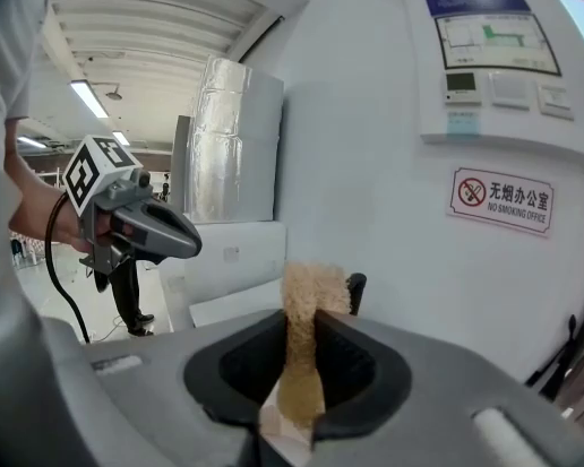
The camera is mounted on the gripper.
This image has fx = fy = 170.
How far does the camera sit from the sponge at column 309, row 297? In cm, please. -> 10.3 centimetres
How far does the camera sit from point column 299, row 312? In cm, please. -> 10.1 centimetres
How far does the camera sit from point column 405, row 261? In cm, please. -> 40.3 centimetres
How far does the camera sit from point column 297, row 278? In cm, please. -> 10.9 centimetres
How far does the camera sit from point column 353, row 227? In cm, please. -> 52.1 centimetres
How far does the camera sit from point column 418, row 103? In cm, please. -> 31.4 centimetres
